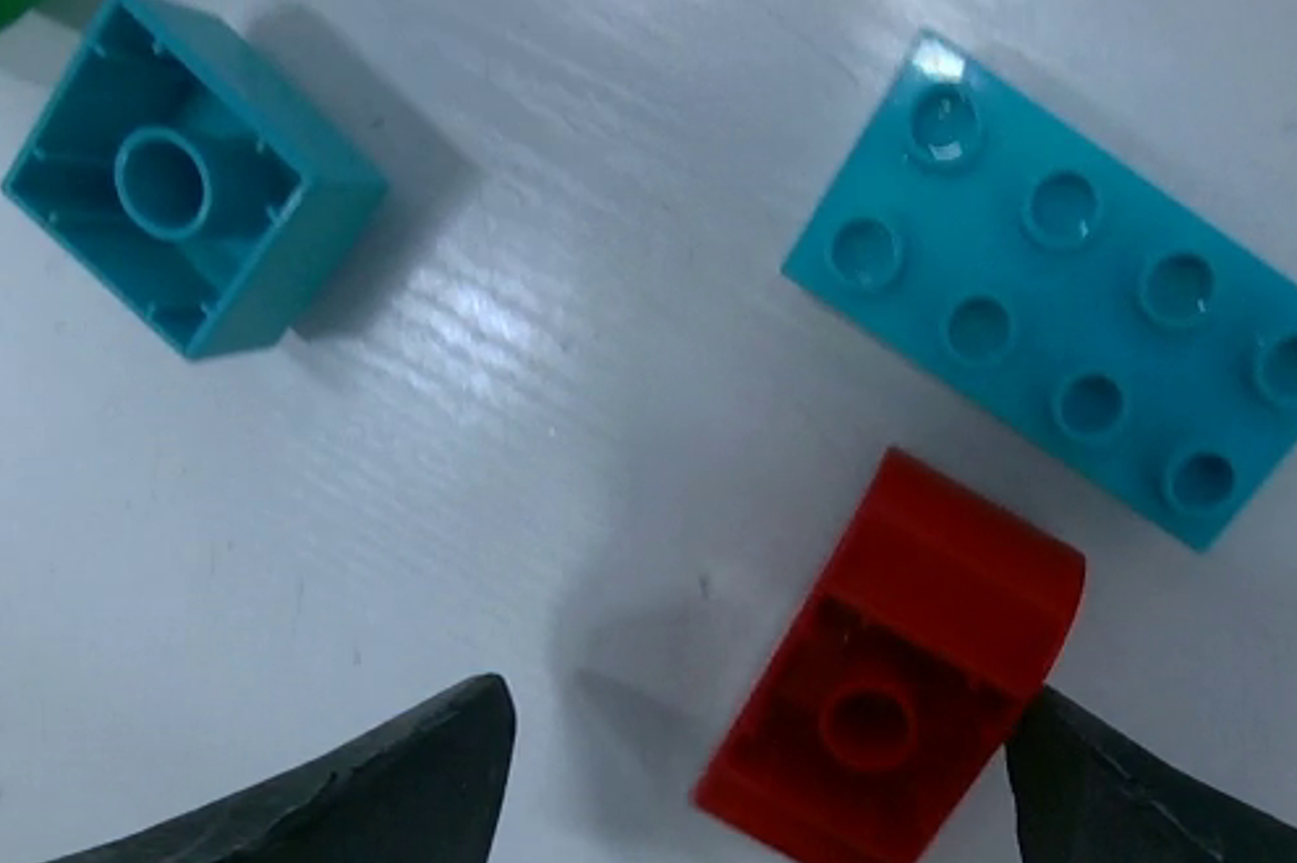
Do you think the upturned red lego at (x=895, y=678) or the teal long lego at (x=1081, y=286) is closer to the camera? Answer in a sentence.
Depth-wise, of the upturned red lego at (x=895, y=678) and the teal long lego at (x=1081, y=286), the nearer is the teal long lego.
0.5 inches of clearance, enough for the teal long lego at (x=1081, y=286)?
No.
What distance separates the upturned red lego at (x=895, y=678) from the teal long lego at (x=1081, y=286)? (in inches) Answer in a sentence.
The distance of the upturned red lego at (x=895, y=678) from the teal long lego at (x=1081, y=286) is about 2.1 inches.
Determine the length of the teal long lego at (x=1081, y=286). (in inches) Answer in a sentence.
The longest measurement of the teal long lego at (x=1081, y=286) is around 2.4 inches.
